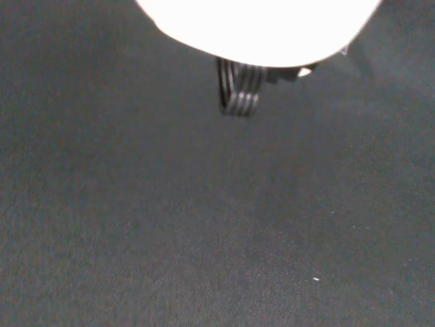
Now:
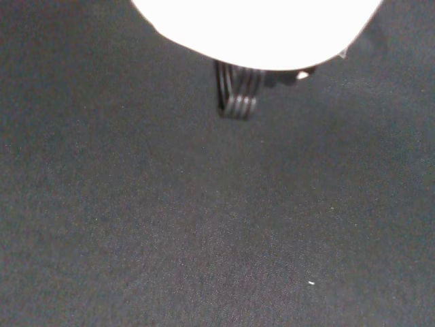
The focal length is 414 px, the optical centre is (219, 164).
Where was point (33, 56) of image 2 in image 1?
[77, 88]
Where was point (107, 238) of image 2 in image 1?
[137, 240]
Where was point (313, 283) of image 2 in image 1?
[318, 279]
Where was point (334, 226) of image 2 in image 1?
[334, 228]
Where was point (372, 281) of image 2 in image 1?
[371, 277]
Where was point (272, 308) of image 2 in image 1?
[281, 302]
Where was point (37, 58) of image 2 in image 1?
[81, 90]
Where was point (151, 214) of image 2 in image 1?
[175, 218]
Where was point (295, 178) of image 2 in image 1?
[298, 186]
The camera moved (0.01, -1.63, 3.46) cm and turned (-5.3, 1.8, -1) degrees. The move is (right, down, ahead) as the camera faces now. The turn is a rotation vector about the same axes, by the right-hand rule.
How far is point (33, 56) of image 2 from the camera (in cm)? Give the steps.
Match in image 1: (77, 88)
Lens distortion: small
Without the rotation = (77, 88) rotated by (5.3, -1.8, 1) degrees = (61, 44)
Parallax in x = 61 − 33 = 28 px
Pixels from centre = 61 − 219 = -158 px
Depth = (focal length × move right − pixels from centre × move ahead) / parallax = (414 × 0.01 − (-158) × 3.46) / 28 = (4.14 − (-546.68)) / 28 = 550.82 / 28 = 19.7 cm
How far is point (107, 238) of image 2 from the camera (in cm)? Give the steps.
Match in image 1: (137, 240)
Lens distortion: small
Without the rotation = (137, 240) rotated by (5.3, -1.8, 1) degrees = (124, 200)
Parallax in y = 200 − 238 = -38 px
Pixels from centre = 200 − 164 = 36 px
Depth = (focal length × move down − pixels from centre × move ahead) / parallax = (414 × (-1.63) − 36 × 3.46) / (-38) = (-674.82 − 124.56) / (-38) = -799.38 / (-38) = 21.0 cm
